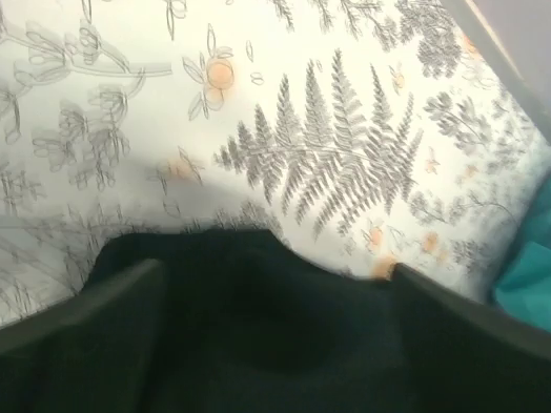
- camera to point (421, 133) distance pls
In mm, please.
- Around 278 mm.
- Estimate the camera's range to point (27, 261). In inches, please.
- Around 5.8 in.
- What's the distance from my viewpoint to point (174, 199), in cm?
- Around 17.7 cm.
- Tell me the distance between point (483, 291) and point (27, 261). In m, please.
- Around 0.411 m.
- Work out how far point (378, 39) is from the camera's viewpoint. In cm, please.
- Around 22.9 cm.
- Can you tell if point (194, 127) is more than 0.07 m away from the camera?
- Yes.
